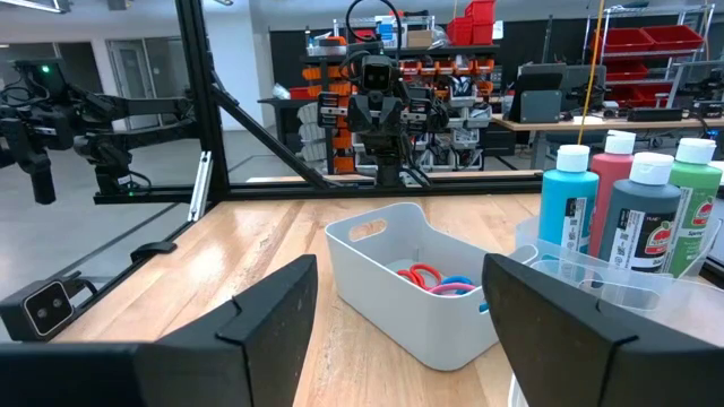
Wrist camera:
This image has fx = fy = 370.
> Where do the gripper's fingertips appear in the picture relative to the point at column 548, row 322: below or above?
In the picture, the gripper's fingertips are above the point at column 548, row 322.
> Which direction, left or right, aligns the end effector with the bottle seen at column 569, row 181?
Hmm, right.
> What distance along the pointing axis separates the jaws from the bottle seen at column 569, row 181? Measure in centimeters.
23.6 centimeters forward.
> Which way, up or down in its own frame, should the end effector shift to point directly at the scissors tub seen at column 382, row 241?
It's down.
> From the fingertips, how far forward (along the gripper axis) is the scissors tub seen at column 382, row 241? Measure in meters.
Around 0.328 meters to go.
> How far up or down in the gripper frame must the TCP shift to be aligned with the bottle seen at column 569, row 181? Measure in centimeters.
It's 4.4 centimeters down.
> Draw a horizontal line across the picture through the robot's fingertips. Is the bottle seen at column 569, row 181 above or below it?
The bottle seen at column 569, row 181 appears above the robot's fingertips in the picture.
